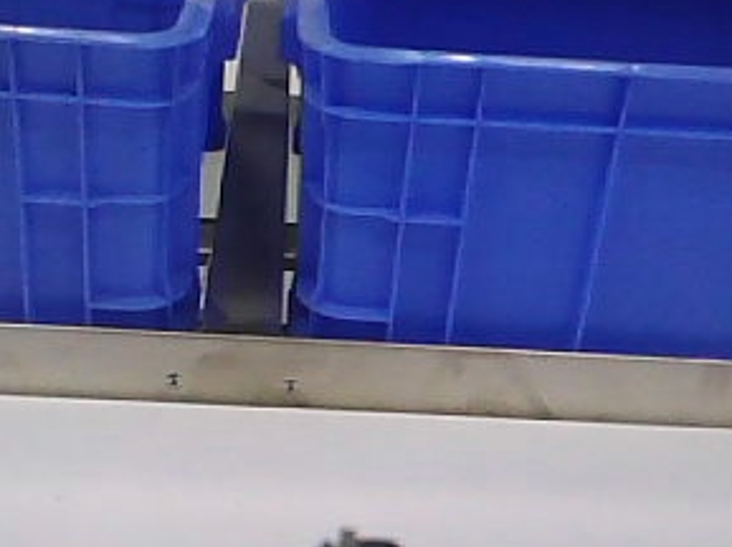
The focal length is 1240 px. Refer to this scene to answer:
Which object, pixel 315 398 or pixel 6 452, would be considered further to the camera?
pixel 315 398

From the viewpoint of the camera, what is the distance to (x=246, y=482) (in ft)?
1.71

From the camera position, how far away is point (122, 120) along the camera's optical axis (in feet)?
1.74

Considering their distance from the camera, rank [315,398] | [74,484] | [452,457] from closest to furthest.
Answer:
[74,484]
[452,457]
[315,398]

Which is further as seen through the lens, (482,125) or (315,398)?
(315,398)

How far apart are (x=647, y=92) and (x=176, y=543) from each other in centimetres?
26.8

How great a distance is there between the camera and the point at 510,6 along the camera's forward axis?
792mm

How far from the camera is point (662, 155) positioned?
0.54 meters

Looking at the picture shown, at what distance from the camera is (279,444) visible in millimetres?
553

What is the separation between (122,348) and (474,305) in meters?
0.17

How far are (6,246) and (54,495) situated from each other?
0.12 meters

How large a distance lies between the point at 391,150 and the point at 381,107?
0.068 ft

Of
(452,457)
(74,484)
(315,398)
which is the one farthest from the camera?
(315,398)

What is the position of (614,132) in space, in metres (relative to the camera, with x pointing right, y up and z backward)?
(0.106, 0.060, -0.537)

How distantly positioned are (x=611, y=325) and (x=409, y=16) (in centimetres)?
29.4

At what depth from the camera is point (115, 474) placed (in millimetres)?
518

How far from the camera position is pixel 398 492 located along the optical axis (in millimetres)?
522

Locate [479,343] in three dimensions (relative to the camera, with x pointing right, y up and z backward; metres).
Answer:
(0.054, -0.033, -0.589)

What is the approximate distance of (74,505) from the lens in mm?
495

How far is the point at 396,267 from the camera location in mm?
568

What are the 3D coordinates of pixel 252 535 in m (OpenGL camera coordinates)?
(-0.045, -0.103, -0.484)

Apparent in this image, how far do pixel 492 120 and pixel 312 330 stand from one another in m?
0.13

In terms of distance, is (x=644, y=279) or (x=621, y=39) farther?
(x=621, y=39)
